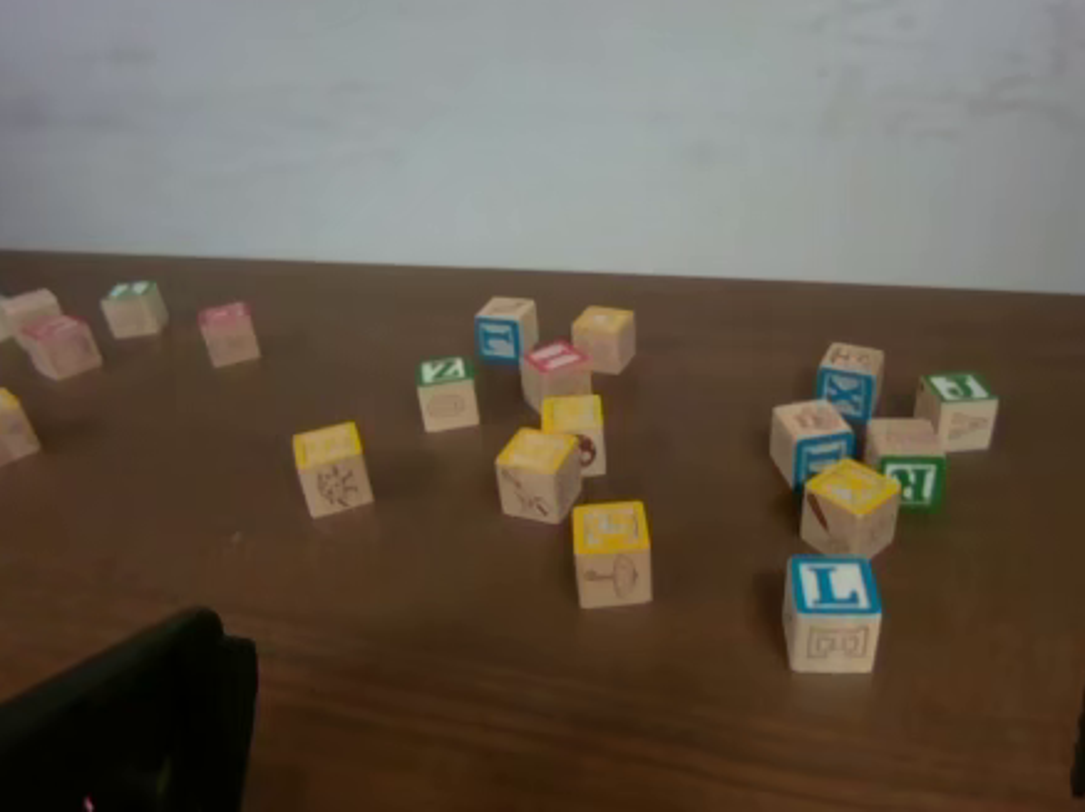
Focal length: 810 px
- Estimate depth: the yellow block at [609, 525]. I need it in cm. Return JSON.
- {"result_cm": 33.6}
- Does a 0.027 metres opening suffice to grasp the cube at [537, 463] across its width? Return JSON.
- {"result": false}
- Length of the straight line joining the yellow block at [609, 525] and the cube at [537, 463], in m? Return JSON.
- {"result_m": 0.059}
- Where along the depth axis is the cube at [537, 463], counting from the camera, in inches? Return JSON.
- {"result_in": 14.9}
